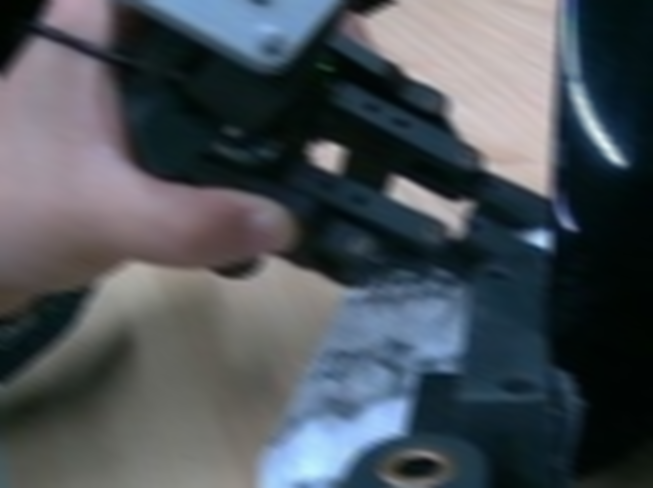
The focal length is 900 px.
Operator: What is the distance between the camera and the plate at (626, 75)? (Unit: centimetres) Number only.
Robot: 7.8
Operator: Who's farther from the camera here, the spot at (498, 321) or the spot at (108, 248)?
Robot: spot at (108, 248)
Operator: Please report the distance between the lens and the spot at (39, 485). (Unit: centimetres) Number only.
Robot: 37.4
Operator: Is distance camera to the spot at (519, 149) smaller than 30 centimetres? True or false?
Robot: False.
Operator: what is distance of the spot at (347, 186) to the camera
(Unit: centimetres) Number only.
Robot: 25.9
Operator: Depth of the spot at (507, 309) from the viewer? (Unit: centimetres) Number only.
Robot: 8.8
